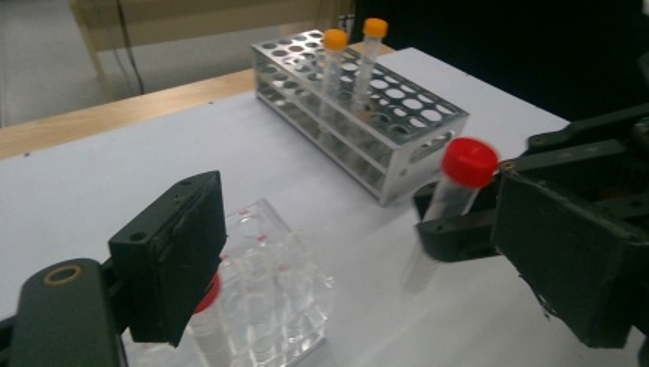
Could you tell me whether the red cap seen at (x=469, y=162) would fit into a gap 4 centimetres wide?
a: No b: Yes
b
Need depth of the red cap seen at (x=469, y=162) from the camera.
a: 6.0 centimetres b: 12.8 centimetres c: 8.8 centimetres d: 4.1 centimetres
b
